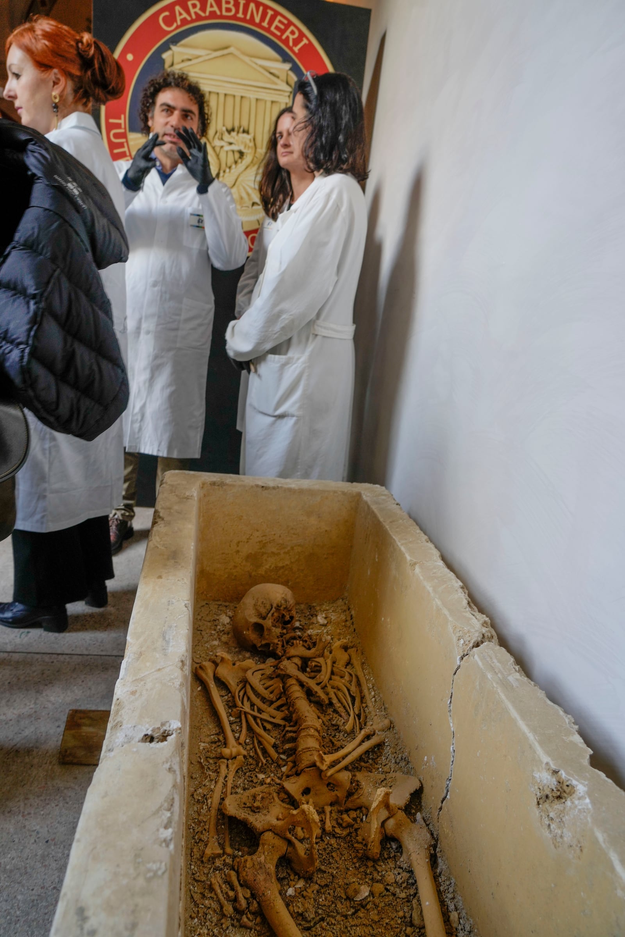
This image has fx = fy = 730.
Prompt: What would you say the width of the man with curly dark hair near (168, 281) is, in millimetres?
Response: About 439 mm.

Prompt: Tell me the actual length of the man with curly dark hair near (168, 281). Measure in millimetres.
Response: Roughly 1801 mm at its longest.

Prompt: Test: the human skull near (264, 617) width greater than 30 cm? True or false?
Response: False.

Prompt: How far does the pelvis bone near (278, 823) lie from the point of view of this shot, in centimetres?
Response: 133.0 cm or so.

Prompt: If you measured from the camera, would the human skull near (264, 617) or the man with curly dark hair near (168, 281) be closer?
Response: The human skull is in front.

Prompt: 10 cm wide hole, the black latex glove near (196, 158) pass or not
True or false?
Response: True.

